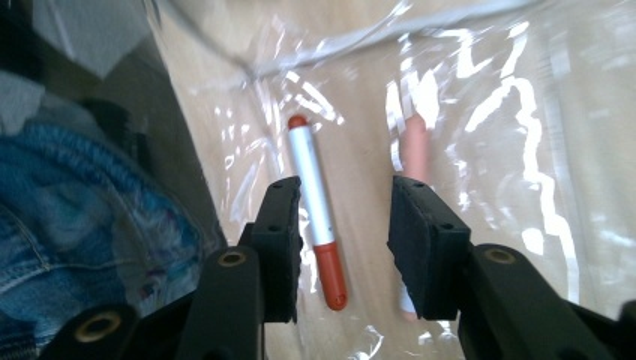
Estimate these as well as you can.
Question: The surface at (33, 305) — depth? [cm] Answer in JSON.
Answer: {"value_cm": 19.1}

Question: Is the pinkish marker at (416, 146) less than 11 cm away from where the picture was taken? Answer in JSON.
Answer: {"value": false}

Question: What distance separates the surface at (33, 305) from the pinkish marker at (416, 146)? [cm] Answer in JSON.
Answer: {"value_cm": 25.5}

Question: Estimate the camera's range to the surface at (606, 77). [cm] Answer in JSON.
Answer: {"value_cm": 20.5}

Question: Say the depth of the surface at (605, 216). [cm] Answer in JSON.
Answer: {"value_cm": 20.8}

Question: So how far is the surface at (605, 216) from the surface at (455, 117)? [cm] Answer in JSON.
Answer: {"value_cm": 11.4}

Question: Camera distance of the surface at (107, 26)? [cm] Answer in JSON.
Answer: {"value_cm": 89.2}

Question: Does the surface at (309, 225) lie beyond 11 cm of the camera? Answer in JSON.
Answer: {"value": true}

